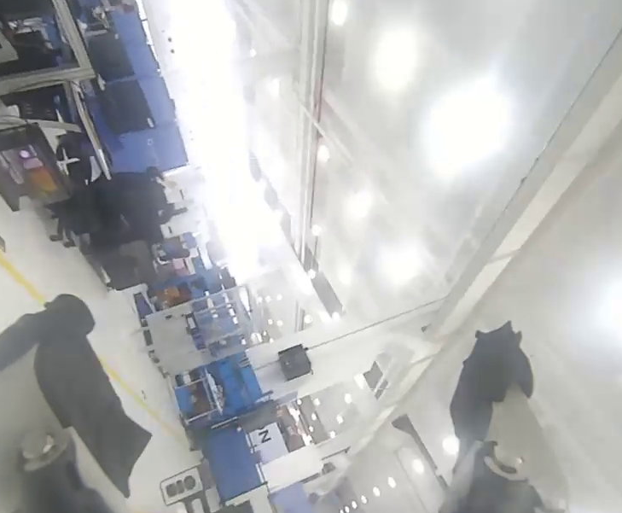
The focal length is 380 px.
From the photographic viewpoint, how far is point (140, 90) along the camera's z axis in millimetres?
3219

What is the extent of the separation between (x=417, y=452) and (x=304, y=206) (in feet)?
16.55

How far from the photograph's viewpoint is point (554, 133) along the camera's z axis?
166.16 inches

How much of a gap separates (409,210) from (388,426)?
3.86 metres

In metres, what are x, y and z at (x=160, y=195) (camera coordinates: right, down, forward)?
(-1.577, -0.578, 4.046)

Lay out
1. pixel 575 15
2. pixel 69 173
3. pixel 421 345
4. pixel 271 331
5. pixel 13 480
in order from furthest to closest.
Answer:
pixel 271 331 > pixel 421 345 > pixel 575 15 > pixel 69 173 > pixel 13 480

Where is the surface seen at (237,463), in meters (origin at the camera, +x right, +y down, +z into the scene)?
(-1.181, 3.340, 5.496)

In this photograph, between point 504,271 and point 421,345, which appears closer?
point 504,271

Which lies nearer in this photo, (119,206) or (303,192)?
(119,206)

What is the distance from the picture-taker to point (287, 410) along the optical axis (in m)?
6.83

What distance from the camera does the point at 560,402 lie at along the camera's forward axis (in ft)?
14.47

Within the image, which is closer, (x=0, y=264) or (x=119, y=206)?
(x=0, y=264)

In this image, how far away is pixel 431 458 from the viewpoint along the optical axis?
18.851ft

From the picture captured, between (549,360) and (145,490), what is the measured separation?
15.350ft

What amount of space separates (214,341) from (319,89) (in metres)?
4.57

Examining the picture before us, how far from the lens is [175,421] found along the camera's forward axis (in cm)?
537.3

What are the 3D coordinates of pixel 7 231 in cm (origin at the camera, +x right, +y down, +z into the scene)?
(-206.7, -13.8, 253.8)

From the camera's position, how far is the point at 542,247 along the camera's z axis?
4.63 meters

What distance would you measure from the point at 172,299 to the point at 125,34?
151.98 inches

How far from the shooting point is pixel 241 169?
22.521ft

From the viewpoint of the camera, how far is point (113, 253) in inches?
160.57

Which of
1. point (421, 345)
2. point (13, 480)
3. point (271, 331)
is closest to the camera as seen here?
point (13, 480)

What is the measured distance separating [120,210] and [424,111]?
155.48 inches
